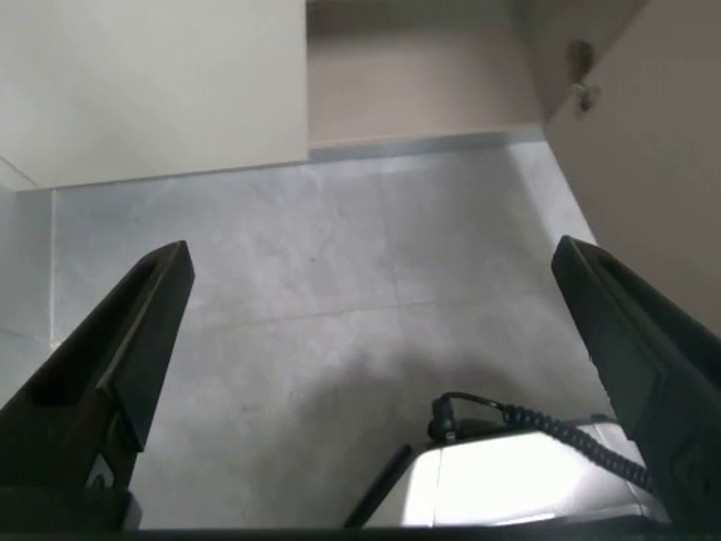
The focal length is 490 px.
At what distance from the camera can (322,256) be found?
866 mm

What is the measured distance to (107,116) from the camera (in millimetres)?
586

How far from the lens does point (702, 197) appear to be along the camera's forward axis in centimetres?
56.9

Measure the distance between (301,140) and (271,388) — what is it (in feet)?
1.319

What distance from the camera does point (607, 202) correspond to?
723mm

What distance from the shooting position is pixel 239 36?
1.639 ft

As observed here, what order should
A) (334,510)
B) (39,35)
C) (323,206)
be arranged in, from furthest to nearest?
1. (323,206)
2. (334,510)
3. (39,35)

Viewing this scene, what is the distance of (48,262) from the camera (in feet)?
2.639

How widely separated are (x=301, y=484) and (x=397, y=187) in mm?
542

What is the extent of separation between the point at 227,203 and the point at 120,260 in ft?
0.689

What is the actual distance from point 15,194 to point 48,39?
0.367 metres

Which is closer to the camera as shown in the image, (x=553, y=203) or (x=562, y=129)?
(x=562, y=129)

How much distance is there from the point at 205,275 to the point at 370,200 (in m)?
0.325

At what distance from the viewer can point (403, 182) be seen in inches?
35.95

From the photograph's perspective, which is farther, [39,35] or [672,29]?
[672,29]

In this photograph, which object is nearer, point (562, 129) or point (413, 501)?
point (413, 501)

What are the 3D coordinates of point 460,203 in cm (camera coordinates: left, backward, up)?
(-18.4, -91.2, 12.5)

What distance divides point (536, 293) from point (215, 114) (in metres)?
0.616

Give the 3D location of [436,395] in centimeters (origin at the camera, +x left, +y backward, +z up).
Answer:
(-12.6, -81.9, -21.0)

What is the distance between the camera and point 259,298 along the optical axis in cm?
83.9

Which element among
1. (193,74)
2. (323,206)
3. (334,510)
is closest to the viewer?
(193,74)

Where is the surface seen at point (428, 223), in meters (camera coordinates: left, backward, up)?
(-0.124, -0.898, 0.087)

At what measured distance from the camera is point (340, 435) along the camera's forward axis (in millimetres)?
790
